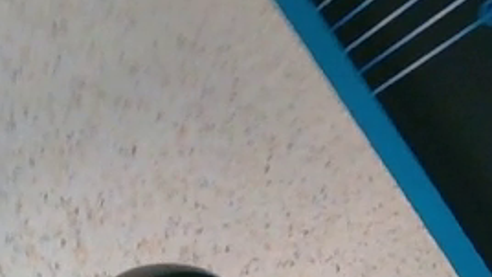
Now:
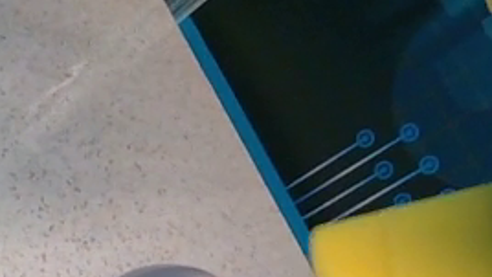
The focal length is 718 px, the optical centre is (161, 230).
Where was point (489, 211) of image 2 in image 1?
moved
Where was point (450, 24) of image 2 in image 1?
out of view
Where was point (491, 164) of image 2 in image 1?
out of view
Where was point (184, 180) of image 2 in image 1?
out of view
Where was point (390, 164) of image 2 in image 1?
out of view
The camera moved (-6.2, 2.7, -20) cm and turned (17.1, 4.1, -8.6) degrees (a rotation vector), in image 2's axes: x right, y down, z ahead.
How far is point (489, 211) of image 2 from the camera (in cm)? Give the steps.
Match in image 1: it moved, so can't triangulate
Depth ≈ 19.3 cm
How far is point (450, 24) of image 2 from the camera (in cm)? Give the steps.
Match in image 1: out of view, so can't triangulate
Depth ≈ 66.6 cm
